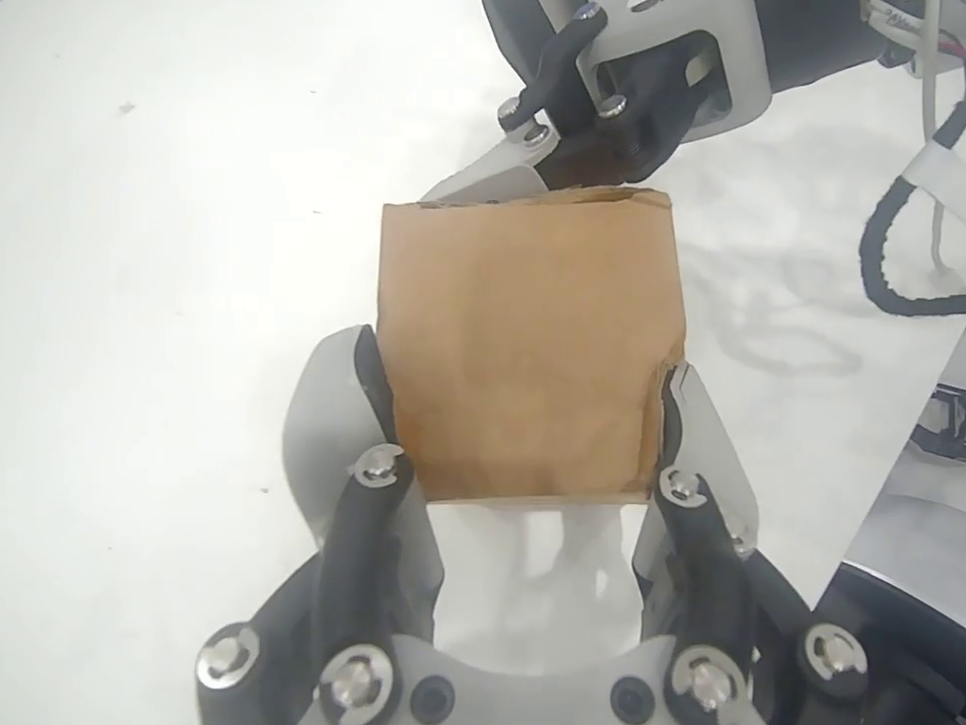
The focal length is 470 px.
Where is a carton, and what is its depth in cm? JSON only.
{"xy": [528, 326], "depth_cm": 11.7}
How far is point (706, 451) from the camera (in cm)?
10.0
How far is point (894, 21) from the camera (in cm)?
10.5
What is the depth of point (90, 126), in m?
0.242
